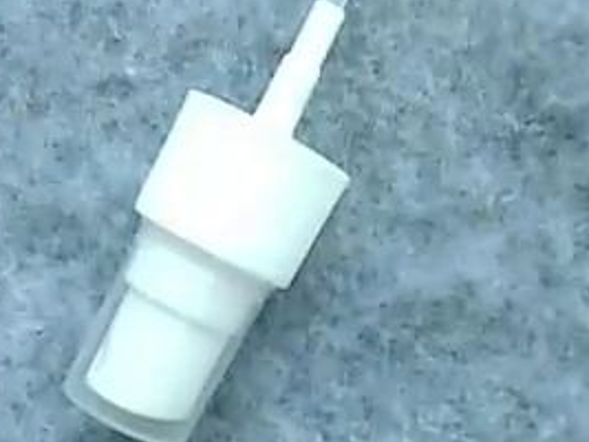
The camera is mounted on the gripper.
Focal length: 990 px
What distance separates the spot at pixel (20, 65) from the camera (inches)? The camera is 5.8 inches from the spot at pixel (20, 65).
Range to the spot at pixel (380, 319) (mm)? It's 133 millimeters away.
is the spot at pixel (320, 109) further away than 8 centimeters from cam yes
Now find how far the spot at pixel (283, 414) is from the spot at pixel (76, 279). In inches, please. Close to 1.4 inches.
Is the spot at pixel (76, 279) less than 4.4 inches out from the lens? no
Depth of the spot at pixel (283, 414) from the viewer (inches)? I'd say 5.2 inches.
